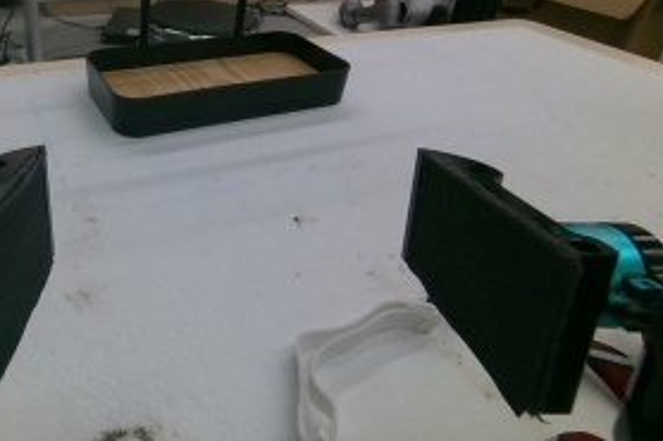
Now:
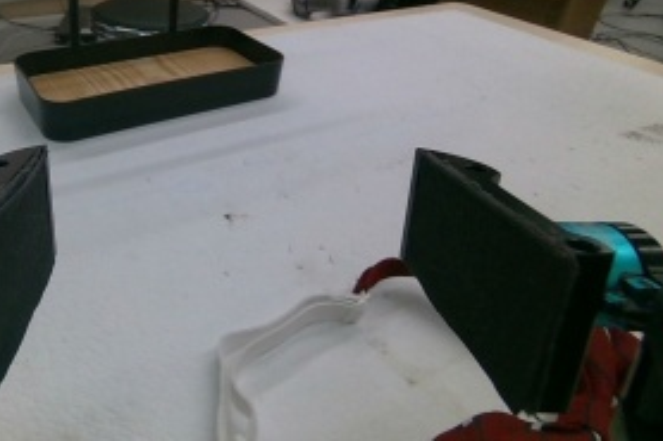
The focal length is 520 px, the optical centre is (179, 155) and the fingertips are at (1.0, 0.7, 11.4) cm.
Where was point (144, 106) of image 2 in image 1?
[210, 107]
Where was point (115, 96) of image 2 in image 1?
[182, 96]
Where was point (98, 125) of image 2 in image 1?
[166, 123]
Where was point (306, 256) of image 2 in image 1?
[376, 263]
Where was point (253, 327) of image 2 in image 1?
[329, 328]
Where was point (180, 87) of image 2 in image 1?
[244, 90]
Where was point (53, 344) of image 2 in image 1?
[132, 330]
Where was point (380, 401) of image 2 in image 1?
[457, 411]
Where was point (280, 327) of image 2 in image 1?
[356, 330]
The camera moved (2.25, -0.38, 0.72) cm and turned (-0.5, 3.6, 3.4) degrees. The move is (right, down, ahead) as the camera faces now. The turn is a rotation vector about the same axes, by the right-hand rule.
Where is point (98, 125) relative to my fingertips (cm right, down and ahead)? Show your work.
Same point in image 1: (166, 123)
Lens distortion: small
With the camera's turn undone = (166, 123) rotated by (0.5, -3.6, -3.4) degrees = (131, 120)
Disparity in x = 131 − 98 = 33 px
Pixels from centre = 131 − 179 = -48 px
Depth = (focal length × move right − pixels from centre × move ahead) ÷ disparity = (520 × 2.25 − (-48) × 0.72) ÷ 33 = (1170 − (-34.56)) ÷ 33 = 1204.56 ÷ 33 = 36.5 cm
Right of the camera = (x − centre x) × depth ÷ focal length = (98 − 179) × 36.5 ÷ 520 = -5.7 cm
Down from the camera = (y − centre y) × depth ÷ focal length = (125 − 155) × 36.5 ÷ 520 = -2.1 cm
Offset = (right, down, depth) − fingertips = (-5.7, -2.1, 36.5) − (1.0, 0.7, 11.4) = (-6.7, -2.8, 25.1) cm
Between the fingers? no
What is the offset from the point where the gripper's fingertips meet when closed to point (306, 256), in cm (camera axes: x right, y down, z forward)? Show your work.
Same point in image 1: (376, 263)
Lens distortion: small
With the camera's turn undone = (376, 263) rotated by (0.5, -3.6, -3.4) degrees = (345, 245)
Disparity in x = 345 − 306 = 39 px
Pixels from centre = 345 − 179 = 166 px
Depth = (focal length × move right − pixels from centre × move ahead) ÷ disparity = (520 × 2.25 − 166 × 0.72) ÷ 39 = (1170 − 119.52) ÷ 39 = 1050.48 ÷ 39 = 26.9 cm
Right of the camera = (x − centre x) × depth ÷ focal length = (306 − 179) × 26.9 ÷ 520 = 6.6 cm
Down from the camera = (y − centre y) × depth ÷ focal length = (256 − 155) × 26.9 ÷ 520 = 5.2 cm
Offset = (right, down, depth) − fingertips = (6.6, 5.2, 26.9) − (1.0, 0.7, 11.4) = (5.6, 4.5, 15.5) cm
Between the fingers? no
